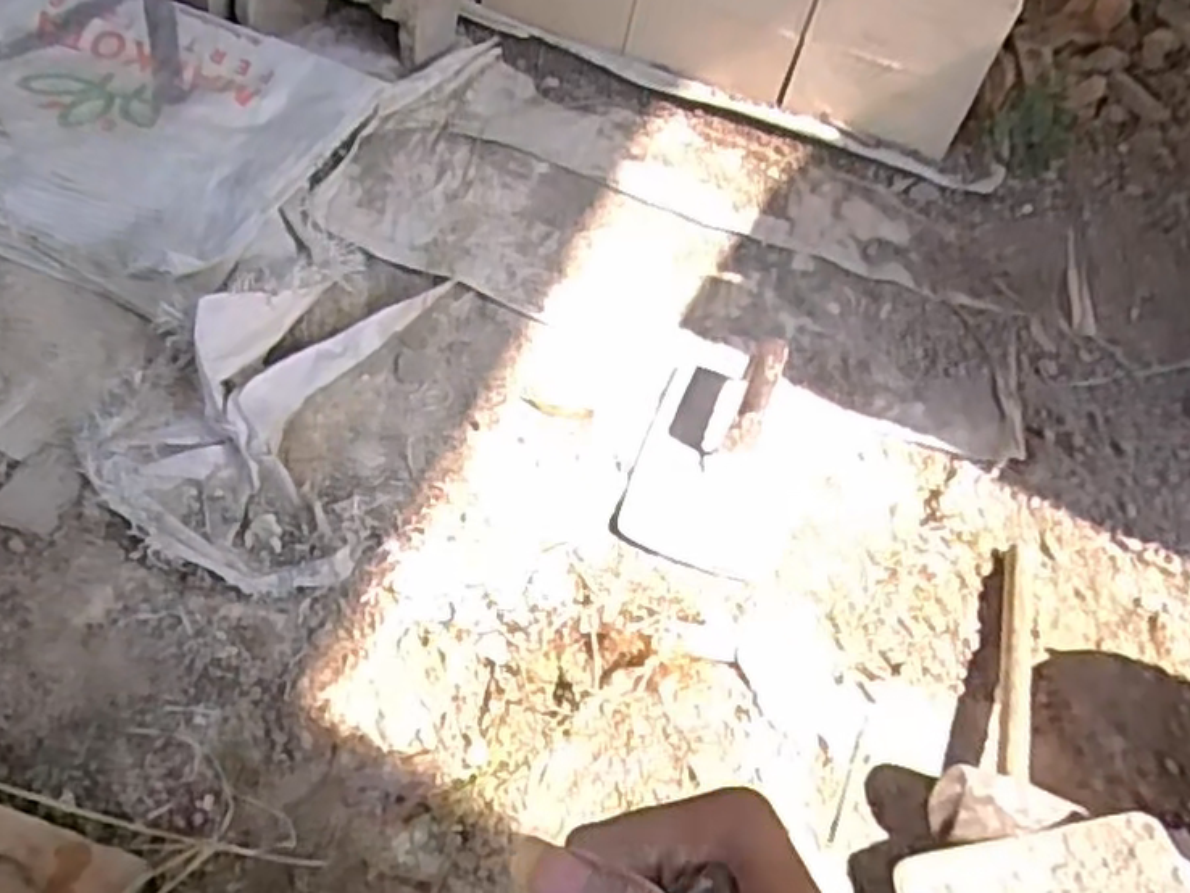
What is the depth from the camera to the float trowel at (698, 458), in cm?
90.5
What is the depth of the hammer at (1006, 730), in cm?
76.6
